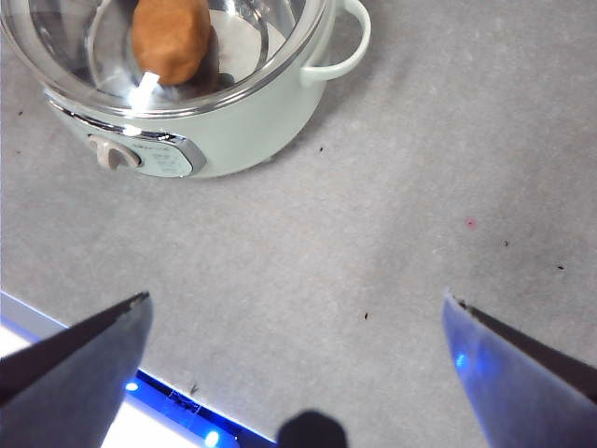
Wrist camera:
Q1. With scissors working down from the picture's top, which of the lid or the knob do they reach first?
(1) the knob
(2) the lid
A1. 2

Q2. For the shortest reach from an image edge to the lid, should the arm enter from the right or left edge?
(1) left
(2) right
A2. 1

